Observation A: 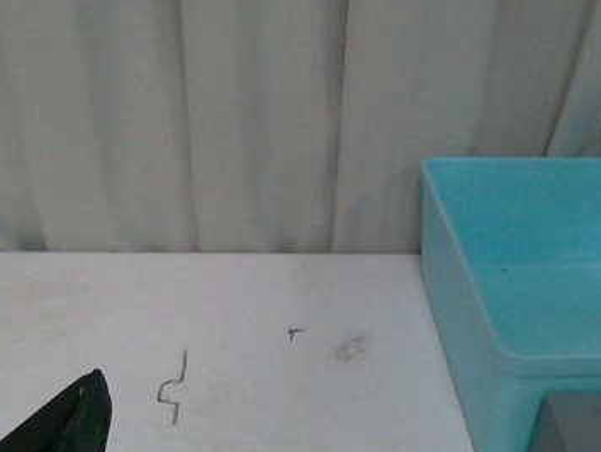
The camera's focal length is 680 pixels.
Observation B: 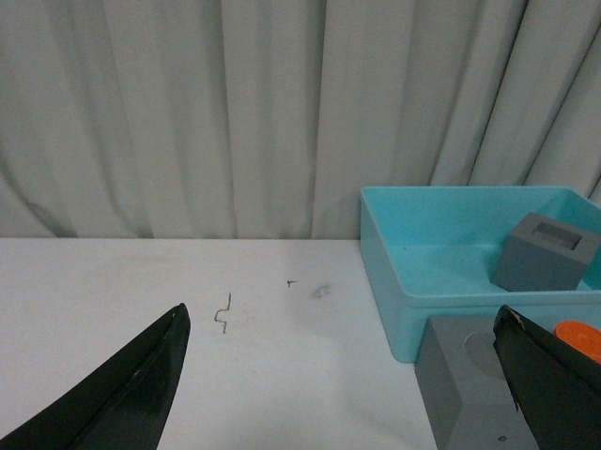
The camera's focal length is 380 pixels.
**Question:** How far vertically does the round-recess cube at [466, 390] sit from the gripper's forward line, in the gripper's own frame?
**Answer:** Moving 176 millimetres down aligns it.

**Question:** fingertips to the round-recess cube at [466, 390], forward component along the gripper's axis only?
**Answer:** Roughly 105 millimetres ahead of the tips.

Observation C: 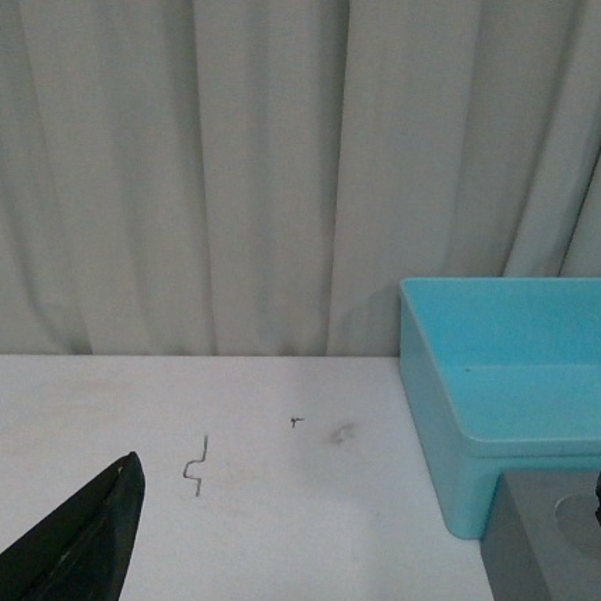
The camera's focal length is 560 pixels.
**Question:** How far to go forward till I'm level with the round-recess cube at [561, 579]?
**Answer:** About 106 millimetres, forward only.

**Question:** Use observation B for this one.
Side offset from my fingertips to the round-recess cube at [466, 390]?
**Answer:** Estimate: 116 millimetres to the right.

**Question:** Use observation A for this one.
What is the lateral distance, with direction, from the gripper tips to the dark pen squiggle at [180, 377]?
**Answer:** It comes to 98 millimetres to the left.

